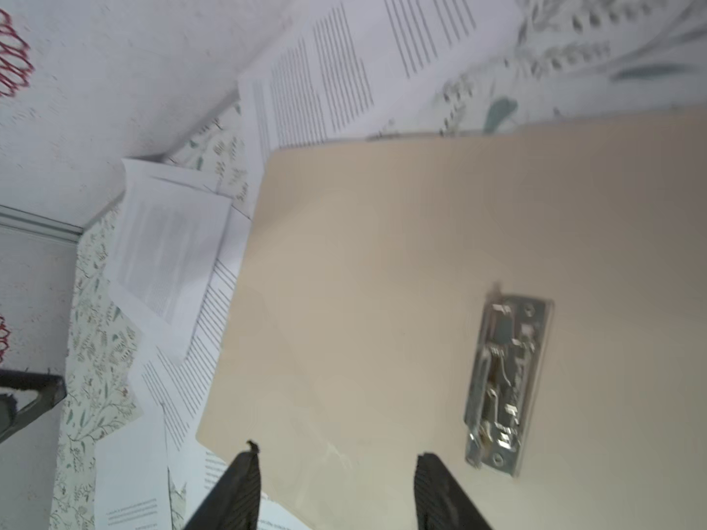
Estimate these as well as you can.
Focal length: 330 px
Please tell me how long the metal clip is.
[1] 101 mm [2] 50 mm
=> [1]
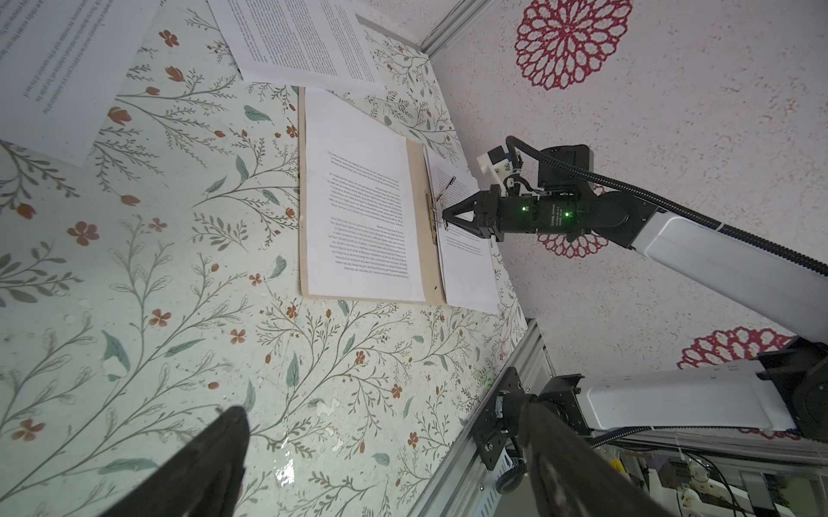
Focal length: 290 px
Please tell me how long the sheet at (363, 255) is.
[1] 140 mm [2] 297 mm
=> [2]
